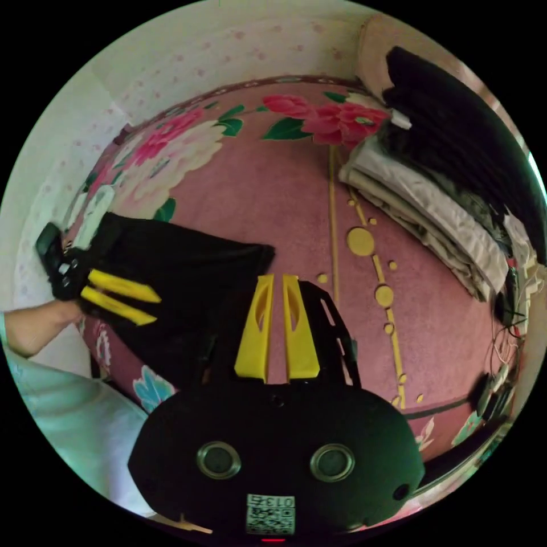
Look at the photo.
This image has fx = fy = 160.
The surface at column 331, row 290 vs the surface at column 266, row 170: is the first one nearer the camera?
yes
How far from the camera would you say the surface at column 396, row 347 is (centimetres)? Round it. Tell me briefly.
Maybe 21cm.
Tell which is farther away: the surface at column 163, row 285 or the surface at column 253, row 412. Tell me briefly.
Probably the surface at column 163, row 285.
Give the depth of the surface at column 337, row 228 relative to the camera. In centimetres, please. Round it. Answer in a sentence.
The depth is 28cm.
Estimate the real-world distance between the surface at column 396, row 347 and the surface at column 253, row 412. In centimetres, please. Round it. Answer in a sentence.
That's roughly 28cm.
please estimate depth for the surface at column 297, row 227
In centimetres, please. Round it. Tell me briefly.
Looks like 29cm.
